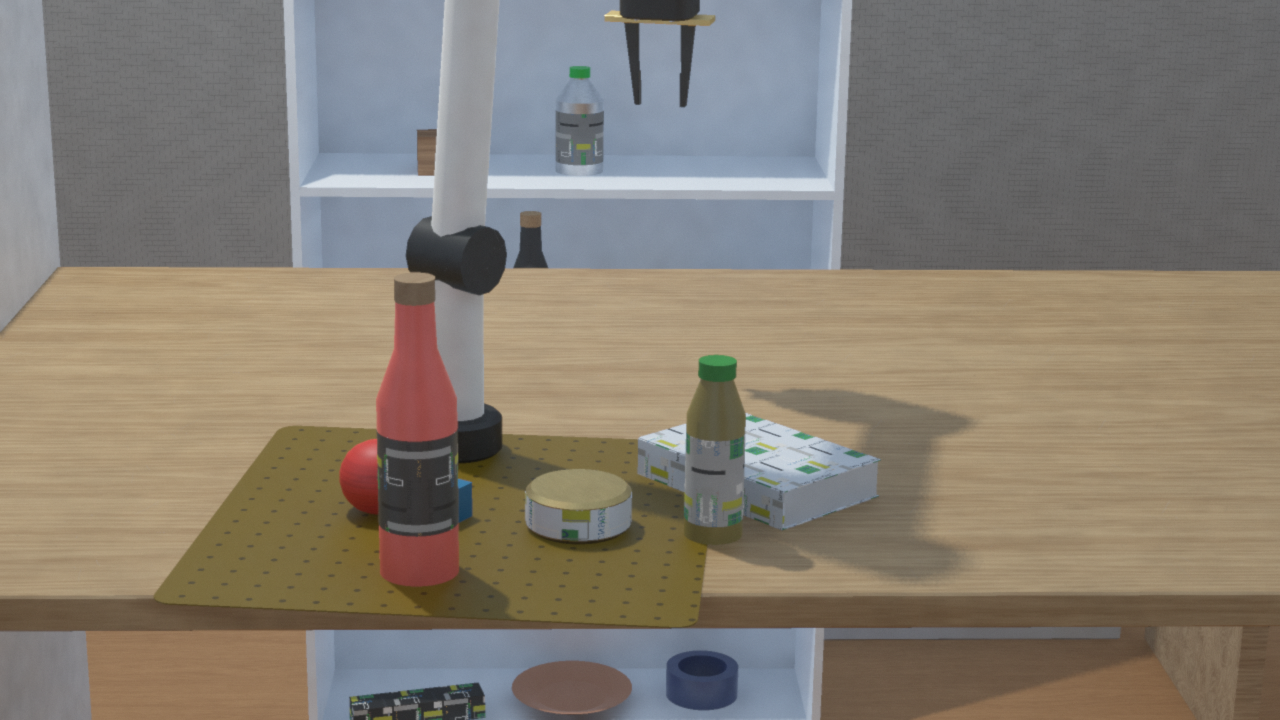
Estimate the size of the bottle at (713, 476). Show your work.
True span ≈ 15.1 cm
Opposite edges: (712, 544), (717, 355)
Span in pixels = √((717 - 712)² + (544 - 355)²) = 189 px
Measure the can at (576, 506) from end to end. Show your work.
True span ≈ 8.3 cm
Opposite edges: (526, 506), (631, 506)
Span in pixels = 631 - 526 = 105 px
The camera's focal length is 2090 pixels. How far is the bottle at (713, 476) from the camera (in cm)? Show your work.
Depth = focal length × true span / span in pixels = 2090 × 15.1 / 189 = 167.0 cm
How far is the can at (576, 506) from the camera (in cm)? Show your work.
Depth = focal length × true span / span in pixels = 2090 × 8.3 / 105 = 165.2 cm
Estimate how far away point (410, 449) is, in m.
1.534
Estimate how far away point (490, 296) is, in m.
2.349
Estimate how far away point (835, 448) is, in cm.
177.6
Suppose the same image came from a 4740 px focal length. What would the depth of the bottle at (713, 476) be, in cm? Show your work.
Depth = focal length × true span / span in pixels = 4740 × 15.1 / 189 = 378.7 cm
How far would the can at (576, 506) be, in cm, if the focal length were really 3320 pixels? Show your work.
Depth = focal length × true span / span in pixels = 3320 × 8.3 / 105 = 262.4 cm
